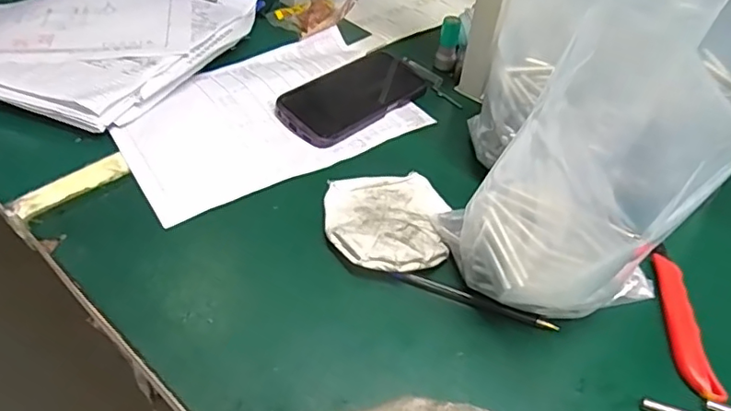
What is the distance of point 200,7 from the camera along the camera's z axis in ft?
2.359

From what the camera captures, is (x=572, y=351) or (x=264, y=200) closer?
(x=572, y=351)

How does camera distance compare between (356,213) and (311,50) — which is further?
(311,50)

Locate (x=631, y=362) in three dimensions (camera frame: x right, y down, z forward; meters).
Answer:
(0.188, 0.111, 0.398)

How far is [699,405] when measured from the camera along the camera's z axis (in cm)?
37.8

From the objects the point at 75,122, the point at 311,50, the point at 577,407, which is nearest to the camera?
the point at 577,407

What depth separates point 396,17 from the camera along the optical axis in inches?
30.81

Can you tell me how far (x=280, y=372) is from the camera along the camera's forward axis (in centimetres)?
38.8

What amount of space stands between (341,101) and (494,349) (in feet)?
1.012

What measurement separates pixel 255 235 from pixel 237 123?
5.87 inches

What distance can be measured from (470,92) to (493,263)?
0.295 meters

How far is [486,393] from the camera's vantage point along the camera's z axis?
37.6 centimetres

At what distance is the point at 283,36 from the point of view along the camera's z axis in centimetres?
71.7

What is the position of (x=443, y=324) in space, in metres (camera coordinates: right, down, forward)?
(0.057, 0.088, 0.415)

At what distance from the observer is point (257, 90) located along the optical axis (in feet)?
1.984

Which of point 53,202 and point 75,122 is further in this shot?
point 75,122

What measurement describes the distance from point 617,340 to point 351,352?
0.633ft

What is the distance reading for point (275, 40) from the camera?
2.325 ft

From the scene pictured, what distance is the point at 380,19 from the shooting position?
0.771 m

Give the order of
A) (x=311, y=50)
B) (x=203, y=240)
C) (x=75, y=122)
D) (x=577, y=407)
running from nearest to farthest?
(x=577, y=407) → (x=203, y=240) → (x=75, y=122) → (x=311, y=50)

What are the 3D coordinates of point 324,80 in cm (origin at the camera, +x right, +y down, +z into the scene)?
(-4.5, -13.7, 61.6)

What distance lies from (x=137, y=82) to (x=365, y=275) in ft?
1.073

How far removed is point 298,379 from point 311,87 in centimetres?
33.0
